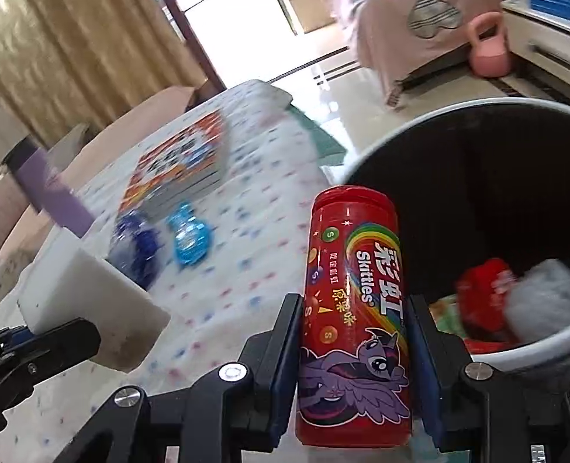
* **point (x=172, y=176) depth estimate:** 0.43 metres
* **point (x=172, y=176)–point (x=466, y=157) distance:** 0.33 metres
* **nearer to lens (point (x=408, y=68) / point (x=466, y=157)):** point (x=466, y=157)
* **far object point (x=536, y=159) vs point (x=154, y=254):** point (x=154, y=254)
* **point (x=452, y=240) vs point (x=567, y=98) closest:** point (x=452, y=240)
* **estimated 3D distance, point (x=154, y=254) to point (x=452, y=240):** 0.28 metres
